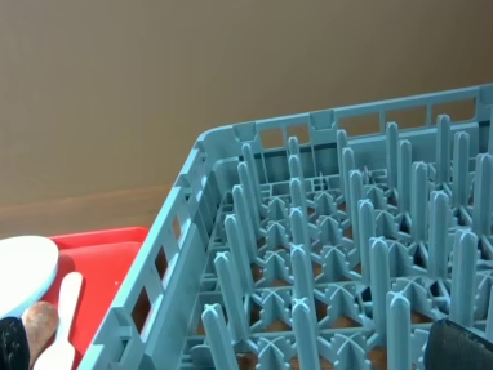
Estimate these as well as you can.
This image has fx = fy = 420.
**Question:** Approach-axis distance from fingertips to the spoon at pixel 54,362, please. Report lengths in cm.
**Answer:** The approach-axis offset between the TCP and the spoon at pixel 54,362 is 18.0 cm.

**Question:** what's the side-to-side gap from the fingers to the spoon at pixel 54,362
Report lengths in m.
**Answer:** The lateral offset of the spoon at pixel 54,362 from the gripper fingertips is 0.144 m to the left.

